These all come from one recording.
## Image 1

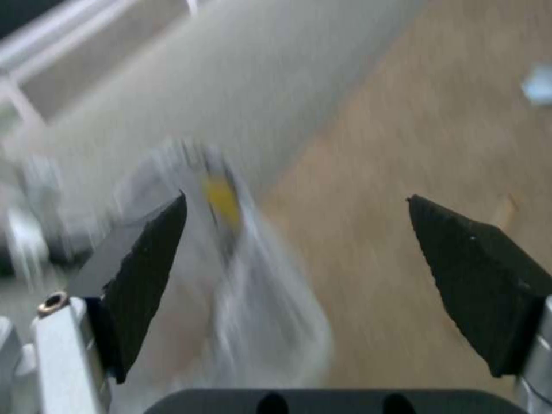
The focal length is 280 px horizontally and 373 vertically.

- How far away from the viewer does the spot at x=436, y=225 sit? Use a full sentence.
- The distance from the camera to the spot at x=436, y=225 comes out to 10.6 cm.
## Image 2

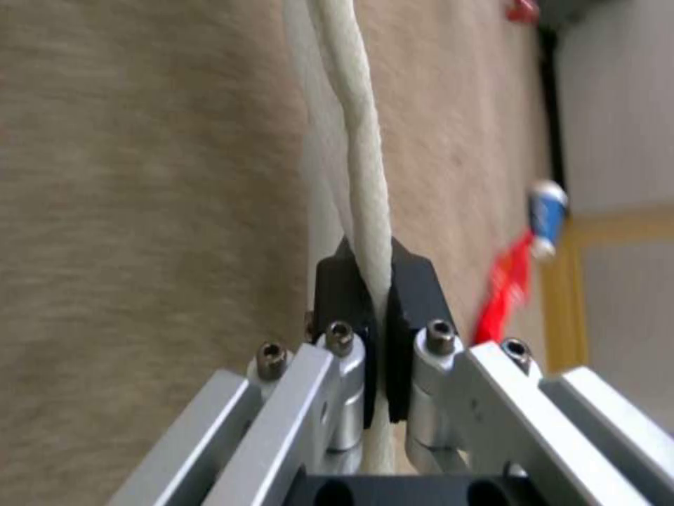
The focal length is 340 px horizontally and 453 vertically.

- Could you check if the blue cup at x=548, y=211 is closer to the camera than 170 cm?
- Yes.
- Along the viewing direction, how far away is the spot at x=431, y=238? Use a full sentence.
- Along the camera's viewing axis, the spot at x=431, y=238 is 30.1 cm out.
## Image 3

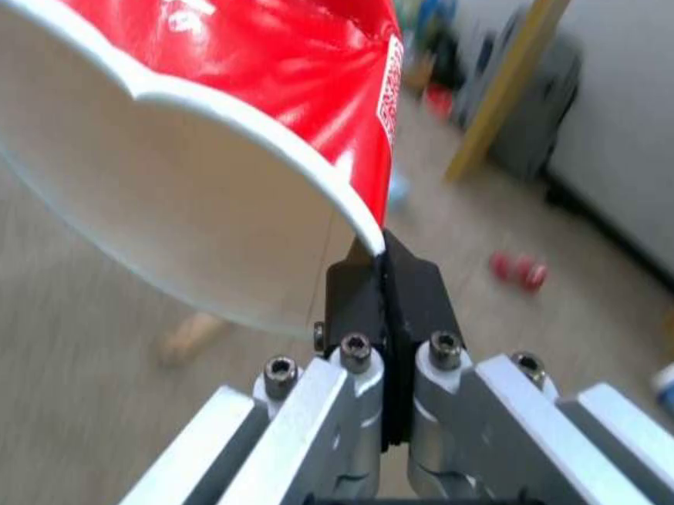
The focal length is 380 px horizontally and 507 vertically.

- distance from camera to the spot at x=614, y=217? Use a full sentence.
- From the lens, the spot at x=614, y=217 is about 132.0 cm away.
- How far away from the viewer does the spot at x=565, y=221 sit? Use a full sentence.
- Seen from the camera, the spot at x=565, y=221 lies at a depth of 124.9 cm.
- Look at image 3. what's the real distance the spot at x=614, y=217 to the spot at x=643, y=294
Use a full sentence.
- The distance separating the spot at x=614, y=217 and the spot at x=643, y=294 is roughly 26.7 cm.
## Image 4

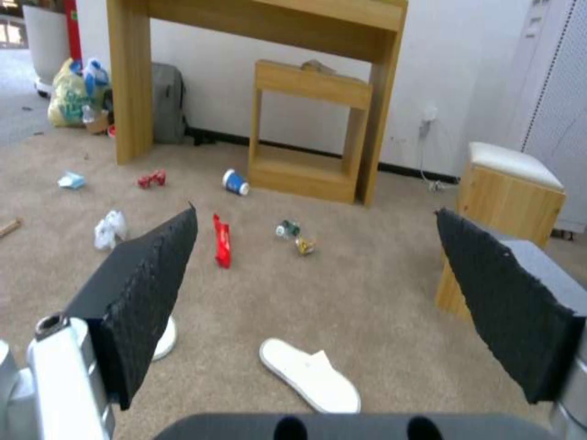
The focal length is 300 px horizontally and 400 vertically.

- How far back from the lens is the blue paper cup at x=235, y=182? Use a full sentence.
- The distance between the lens and the blue paper cup at x=235, y=182 is 144.7 cm.
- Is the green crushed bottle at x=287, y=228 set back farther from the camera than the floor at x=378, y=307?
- Yes.
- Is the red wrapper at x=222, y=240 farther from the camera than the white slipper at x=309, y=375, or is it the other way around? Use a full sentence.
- Of the red wrapper at x=222, y=240 and the white slipper at x=309, y=375, the camera is farther from the red wrapper.
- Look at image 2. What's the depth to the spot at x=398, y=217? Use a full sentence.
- The estimated depth of the spot at x=398, y=217 from the camera is 25.7 cm.
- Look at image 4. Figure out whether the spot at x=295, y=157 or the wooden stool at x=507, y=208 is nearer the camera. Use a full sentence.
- Between the spot at x=295, y=157 and the wooden stool at x=507, y=208, the nearer to the camera turns out to be the wooden stool at x=507, y=208.
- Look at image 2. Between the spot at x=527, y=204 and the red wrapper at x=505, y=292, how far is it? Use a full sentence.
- Taking depth into account, the red wrapper at x=505, y=292 and the spot at x=527, y=204 are 36.8 cm apart.
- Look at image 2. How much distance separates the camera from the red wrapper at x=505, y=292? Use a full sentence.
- The image puts the red wrapper at x=505, y=292 at a depth of 40.2 cm.
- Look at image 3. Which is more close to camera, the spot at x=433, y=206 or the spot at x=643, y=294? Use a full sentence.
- Between the spot at x=433, y=206 and the spot at x=643, y=294, the one more in the foreground is the spot at x=433, y=206.
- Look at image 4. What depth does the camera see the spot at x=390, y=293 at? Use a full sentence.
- The spot at x=390, y=293 appears at a camera distance of 104.3 cm.
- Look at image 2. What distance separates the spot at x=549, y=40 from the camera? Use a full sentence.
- The distance from the camera to the spot at x=549, y=40 is 121.3 cm.
